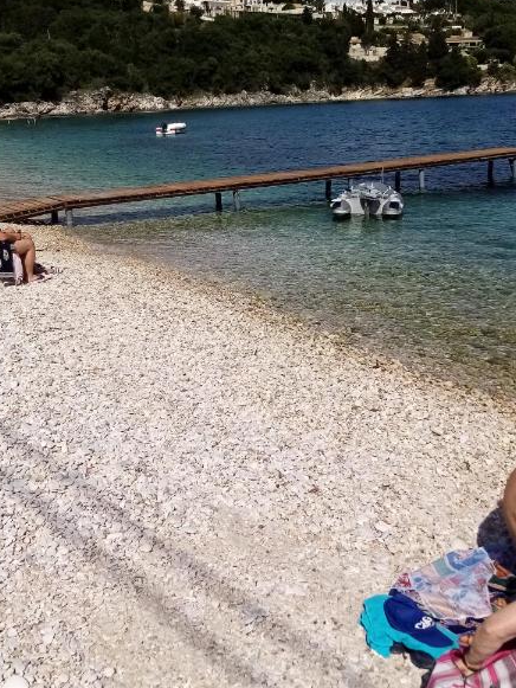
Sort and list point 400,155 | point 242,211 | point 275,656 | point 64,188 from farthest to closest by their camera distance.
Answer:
point 400,155, point 64,188, point 242,211, point 275,656

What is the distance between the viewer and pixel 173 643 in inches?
203

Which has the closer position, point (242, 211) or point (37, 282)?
point (37, 282)

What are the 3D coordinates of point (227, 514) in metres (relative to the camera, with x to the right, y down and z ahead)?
(-0.27, 1.49, 6.74)

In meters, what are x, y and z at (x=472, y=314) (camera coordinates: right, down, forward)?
(3.98, -0.56, 13.83)

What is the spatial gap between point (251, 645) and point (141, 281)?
1196cm

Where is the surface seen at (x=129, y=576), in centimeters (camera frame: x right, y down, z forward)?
(-98, 176, 587)

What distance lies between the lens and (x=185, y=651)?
5078mm

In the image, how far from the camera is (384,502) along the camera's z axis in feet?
22.8

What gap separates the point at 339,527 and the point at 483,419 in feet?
10.5

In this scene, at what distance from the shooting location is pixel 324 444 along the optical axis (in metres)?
8.12

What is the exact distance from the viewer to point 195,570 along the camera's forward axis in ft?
19.5

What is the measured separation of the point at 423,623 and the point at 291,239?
1782cm

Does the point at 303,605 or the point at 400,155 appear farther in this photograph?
the point at 400,155

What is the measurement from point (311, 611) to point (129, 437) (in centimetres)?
336

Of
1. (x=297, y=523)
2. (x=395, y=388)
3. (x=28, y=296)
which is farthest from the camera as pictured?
(x=28, y=296)

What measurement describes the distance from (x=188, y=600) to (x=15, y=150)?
5889 centimetres

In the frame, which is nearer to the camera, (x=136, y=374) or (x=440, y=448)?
(x=440, y=448)

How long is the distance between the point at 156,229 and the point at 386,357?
15076mm

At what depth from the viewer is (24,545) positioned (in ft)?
20.5

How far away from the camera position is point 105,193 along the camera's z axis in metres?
25.8

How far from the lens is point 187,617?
541cm

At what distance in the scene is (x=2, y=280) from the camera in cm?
1501
